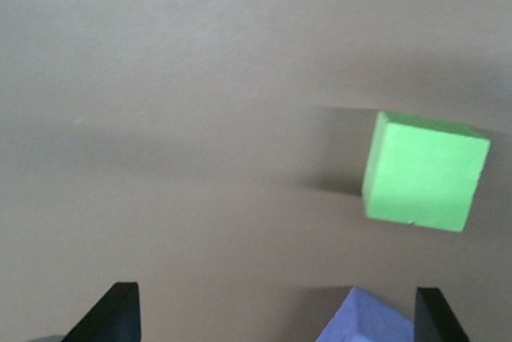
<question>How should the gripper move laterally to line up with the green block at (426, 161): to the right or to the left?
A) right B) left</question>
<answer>A</answer>
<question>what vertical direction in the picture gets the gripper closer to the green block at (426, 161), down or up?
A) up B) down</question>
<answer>A</answer>
